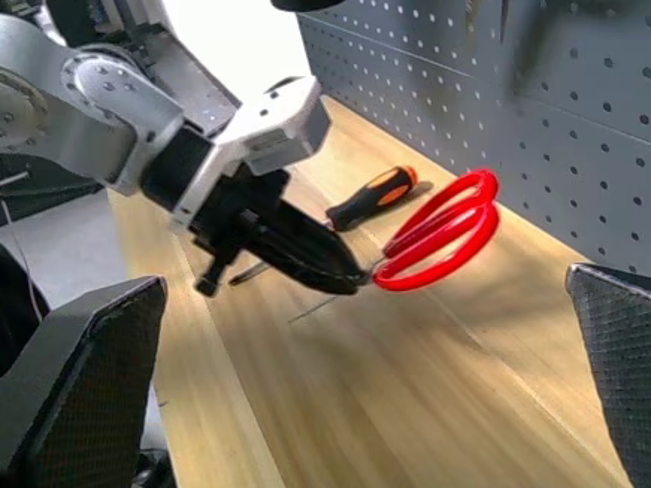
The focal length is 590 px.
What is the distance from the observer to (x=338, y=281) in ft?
1.222

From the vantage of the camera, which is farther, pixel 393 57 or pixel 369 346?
pixel 393 57

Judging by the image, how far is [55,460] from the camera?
0.203 ft

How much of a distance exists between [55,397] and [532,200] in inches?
15.83

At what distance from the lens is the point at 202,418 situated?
371 mm

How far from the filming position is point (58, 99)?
0.299 m

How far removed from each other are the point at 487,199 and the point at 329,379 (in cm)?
14.7

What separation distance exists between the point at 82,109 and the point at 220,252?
11.0cm

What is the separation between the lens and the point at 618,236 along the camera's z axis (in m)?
0.354

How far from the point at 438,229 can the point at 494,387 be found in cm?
9.5

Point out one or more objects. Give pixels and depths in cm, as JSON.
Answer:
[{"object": "slim screwdriver", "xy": [366, 197], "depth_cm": 48.9}]

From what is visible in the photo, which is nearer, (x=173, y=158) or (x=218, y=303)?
(x=173, y=158)

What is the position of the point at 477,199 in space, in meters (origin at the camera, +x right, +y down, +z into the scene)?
(0.084, -0.025, 0.330)

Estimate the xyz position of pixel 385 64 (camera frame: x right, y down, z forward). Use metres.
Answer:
(0.057, -0.168, 0.553)

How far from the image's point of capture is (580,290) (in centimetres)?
10.1

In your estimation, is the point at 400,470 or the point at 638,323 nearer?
the point at 638,323

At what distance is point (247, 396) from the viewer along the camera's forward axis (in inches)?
14.87

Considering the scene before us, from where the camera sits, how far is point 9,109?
11.65 inches
